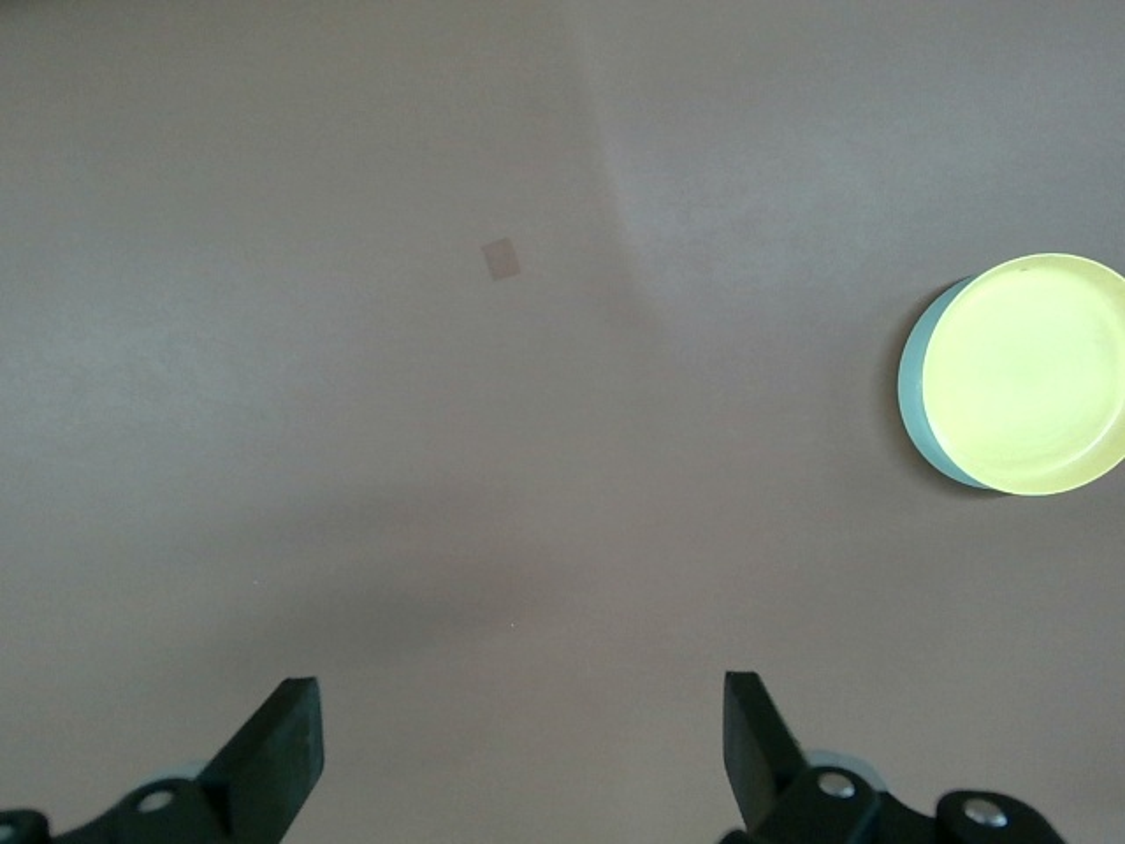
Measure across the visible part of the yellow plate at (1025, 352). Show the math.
Real size ≈ 18.7 cm
Opposite edges: (1023, 257), (1023, 493)
Size in the image = 493 − 257 = 236 px
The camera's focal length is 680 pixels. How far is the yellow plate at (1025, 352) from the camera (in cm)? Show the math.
Distance = focal length × real size / size in the image = 680 × 18.7 / 236 = 53.9 cm
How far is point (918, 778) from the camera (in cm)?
59.4
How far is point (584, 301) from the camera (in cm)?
54.6
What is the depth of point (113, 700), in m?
0.592
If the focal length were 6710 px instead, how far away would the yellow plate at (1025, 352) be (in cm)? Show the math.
Distance = focal length × real size / size in the image = 6710 × 18.7 / 236 = 531.7 cm
